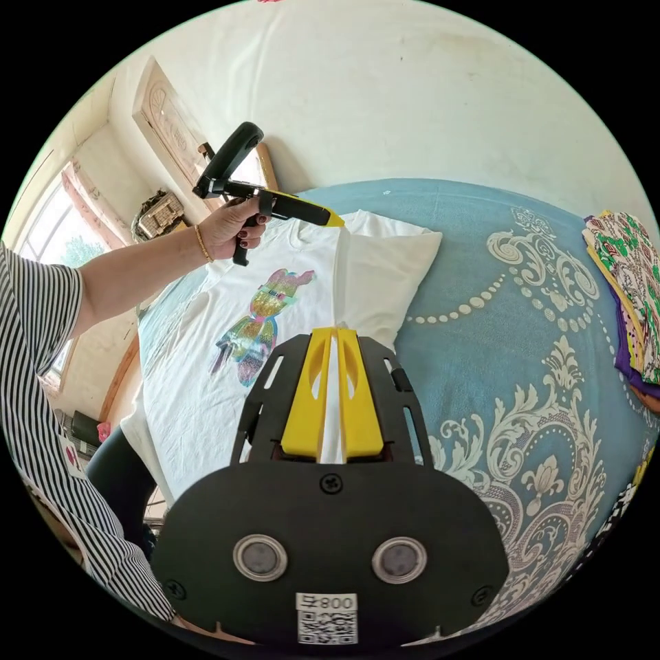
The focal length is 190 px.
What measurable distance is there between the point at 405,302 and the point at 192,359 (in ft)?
1.542

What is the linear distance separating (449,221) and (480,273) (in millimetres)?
179

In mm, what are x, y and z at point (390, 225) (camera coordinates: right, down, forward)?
(129, -248, 385)

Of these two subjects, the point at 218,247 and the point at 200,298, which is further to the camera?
the point at 200,298

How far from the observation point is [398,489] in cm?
4.2

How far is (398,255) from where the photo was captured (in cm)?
31.0

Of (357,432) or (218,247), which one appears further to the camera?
(218,247)

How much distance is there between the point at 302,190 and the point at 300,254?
0.686m

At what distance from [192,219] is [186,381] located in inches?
105.57

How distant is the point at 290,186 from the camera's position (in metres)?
0.843

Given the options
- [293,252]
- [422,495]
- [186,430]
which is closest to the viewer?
[422,495]

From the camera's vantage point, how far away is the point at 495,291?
223mm

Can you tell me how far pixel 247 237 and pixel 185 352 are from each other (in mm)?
364

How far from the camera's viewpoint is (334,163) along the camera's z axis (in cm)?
63.0

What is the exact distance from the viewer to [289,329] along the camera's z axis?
1.051 ft

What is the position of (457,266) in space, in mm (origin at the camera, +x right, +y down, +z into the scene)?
(208, -116, 272)

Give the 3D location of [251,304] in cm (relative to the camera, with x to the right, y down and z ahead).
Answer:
(-18.5, -6.9, 40.8)

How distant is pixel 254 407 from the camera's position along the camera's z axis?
71 mm

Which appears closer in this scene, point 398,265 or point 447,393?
point 447,393

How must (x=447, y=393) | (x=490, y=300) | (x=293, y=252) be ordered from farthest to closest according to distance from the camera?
(x=293, y=252), (x=490, y=300), (x=447, y=393)

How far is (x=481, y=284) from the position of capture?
23.9 centimetres

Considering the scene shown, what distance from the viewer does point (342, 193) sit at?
0.606 metres

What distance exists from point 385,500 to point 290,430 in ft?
0.129
